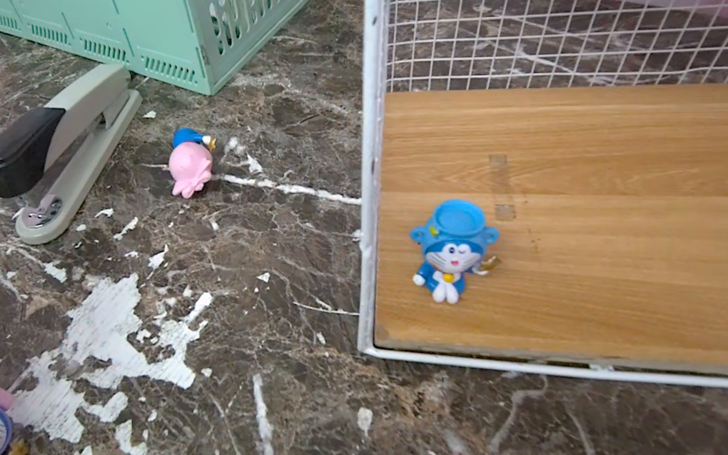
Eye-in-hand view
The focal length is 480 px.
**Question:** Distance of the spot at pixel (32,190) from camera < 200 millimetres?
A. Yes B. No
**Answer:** B. No

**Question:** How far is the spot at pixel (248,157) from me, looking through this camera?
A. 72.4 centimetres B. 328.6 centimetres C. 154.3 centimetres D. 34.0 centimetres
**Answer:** D. 34.0 centimetres

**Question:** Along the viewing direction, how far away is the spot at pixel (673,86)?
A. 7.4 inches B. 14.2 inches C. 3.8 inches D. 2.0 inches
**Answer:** B. 14.2 inches

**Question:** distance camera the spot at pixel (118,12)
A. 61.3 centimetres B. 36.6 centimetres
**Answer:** B. 36.6 centimetres

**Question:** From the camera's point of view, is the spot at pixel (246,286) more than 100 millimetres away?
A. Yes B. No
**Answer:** A. Yes

